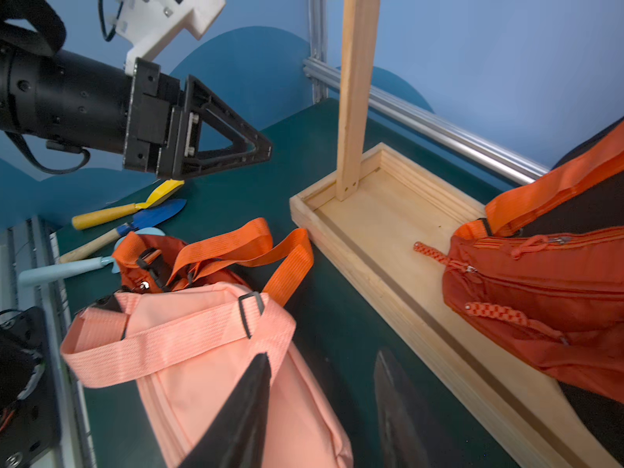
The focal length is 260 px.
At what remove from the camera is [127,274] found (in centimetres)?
36.6

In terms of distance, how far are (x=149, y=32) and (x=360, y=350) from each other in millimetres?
380

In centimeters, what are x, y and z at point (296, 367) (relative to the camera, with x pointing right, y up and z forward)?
(-1.6, -12.8, 27.5)

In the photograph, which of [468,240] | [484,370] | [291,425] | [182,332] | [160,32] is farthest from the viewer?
[468,240]

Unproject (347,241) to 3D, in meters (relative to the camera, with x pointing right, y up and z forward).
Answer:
(0.063, -0.011, 0.460)

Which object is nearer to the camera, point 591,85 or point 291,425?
point 291,425

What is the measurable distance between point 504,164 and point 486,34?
0.20 metres

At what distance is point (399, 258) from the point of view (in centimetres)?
43.7

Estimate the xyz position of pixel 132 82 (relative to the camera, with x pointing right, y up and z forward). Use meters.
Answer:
(-0.111, 0.087, 0.159)

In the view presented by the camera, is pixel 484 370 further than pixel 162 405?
Yes

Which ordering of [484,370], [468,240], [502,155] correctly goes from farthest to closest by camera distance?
1. [502,155]
2. [468,240]
3. [484,370]

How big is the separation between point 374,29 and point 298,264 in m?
0.30

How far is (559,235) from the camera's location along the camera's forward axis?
24.9 centimetres

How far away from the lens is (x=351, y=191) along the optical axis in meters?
0.52

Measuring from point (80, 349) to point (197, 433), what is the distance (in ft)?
0.50

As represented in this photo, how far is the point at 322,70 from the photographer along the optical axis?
2.224 feet

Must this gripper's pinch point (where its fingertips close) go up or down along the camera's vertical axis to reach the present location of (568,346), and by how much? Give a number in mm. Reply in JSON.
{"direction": "down", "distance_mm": 37}

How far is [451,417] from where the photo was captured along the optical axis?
1.037ft

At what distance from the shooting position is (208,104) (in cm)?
18.1

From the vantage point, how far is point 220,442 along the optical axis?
0.06 metres

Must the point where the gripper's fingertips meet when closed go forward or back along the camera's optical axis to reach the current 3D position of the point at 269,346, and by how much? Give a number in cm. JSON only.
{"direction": "forward", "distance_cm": 16.5}

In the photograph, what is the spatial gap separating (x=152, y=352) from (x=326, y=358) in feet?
0.68

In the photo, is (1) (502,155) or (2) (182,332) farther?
(1) (502,155)

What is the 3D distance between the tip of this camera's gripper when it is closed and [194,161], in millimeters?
152

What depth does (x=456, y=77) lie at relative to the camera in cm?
48.8

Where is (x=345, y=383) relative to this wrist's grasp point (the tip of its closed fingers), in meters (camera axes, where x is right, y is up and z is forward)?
(0.037, -0.130, 0.246)

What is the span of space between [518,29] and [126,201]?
76.9cm
